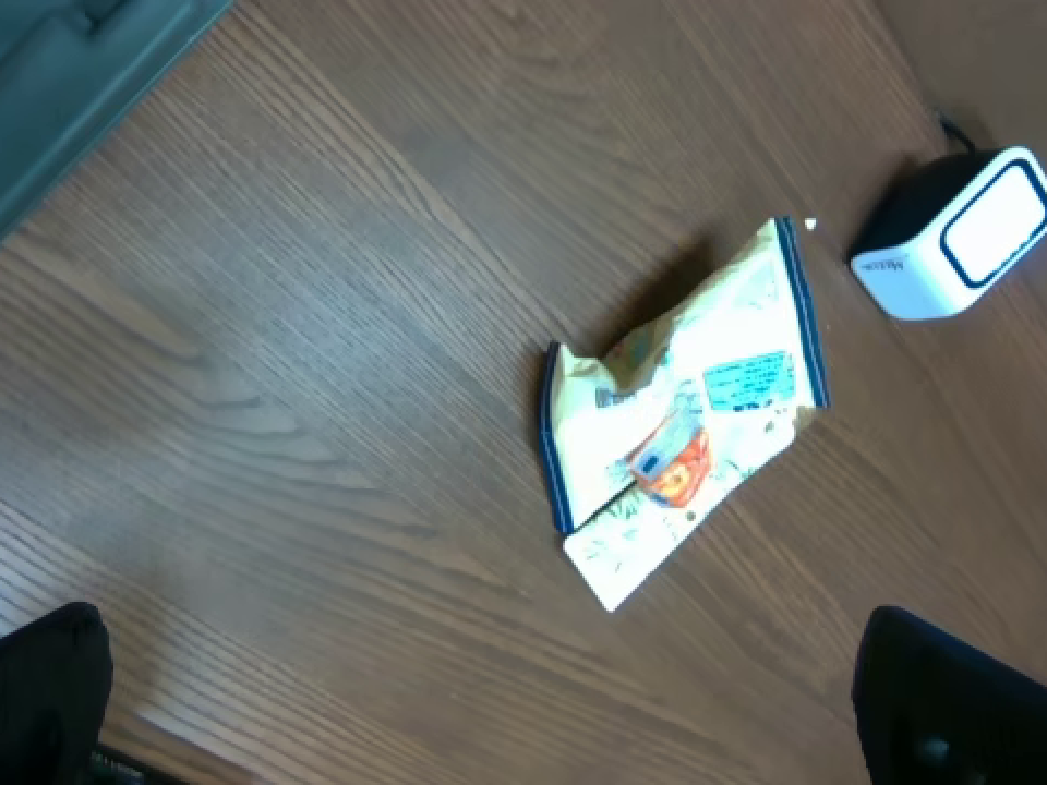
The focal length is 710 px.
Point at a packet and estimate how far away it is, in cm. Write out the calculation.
Pixel: (670, 415)
Opposite edges: (551, 496), (820, 342)
Size in pixels = sqrt((820 - 551)**2 + (496 - 342)**2) = 310 px
True size ~ 21.4 cm
Distance from the camera = focal length * true size / size in pixels = 710 * 21.4 / 310 = 49.0 cm
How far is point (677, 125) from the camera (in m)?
0.496
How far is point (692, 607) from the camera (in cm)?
55.8
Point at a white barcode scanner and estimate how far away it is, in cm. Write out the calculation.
Pixel: (965, 214)
Opposite edges: (895, 188), (1010, 268)
Size in pixels = sqrt((1010 - 895)**2 + (268 - 188)**2) = 140 px
True size ~ 10.6 cm
Distance from the camera = focal length * true size / size in pixels = 710 * 10.6 / 140 = 53.8 cm
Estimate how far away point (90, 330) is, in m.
0.364
